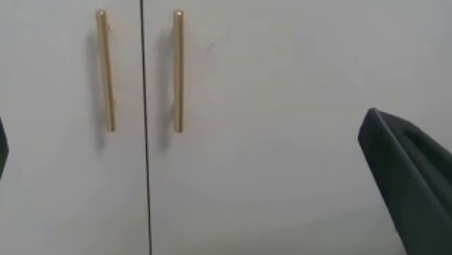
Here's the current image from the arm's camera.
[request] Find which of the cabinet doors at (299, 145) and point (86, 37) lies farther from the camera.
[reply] cabinet doors at (299, 145)
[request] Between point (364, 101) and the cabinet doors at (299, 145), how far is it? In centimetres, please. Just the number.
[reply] 9.3
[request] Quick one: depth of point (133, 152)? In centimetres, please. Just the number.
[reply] 61.4
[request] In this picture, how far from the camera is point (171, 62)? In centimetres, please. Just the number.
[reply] 55.2
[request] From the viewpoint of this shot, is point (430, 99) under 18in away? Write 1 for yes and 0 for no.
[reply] 0
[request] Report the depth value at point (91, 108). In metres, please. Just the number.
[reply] 0.573
